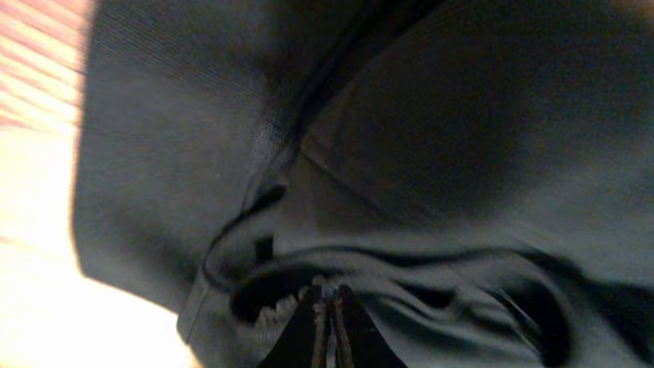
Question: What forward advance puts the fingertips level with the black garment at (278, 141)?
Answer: 0.047 m

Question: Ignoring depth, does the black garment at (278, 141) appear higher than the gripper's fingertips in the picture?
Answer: Yes

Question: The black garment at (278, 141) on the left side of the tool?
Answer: Yes

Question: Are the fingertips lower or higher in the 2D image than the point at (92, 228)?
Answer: Lower

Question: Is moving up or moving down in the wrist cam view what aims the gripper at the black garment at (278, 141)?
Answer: Up

